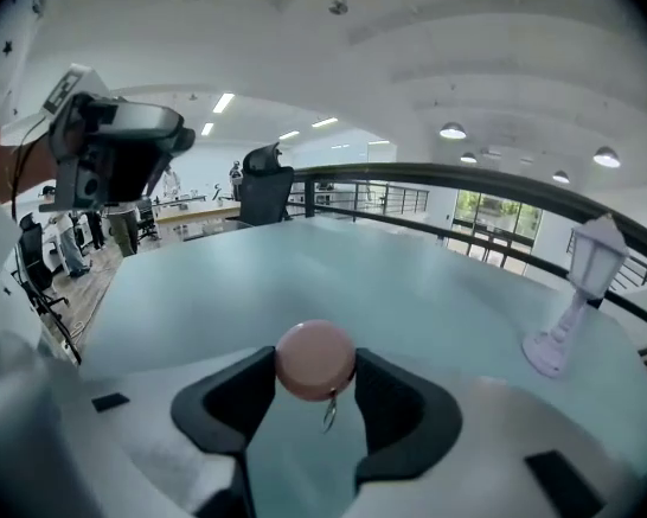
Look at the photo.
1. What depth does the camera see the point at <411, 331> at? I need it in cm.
21.8 cm
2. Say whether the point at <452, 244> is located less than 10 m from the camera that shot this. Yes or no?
Yes
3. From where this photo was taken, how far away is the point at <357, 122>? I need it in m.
3.290 m
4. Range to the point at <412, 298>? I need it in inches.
11.4 in
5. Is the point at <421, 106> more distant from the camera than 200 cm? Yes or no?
Yes
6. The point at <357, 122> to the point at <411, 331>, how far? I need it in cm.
434.9 cm
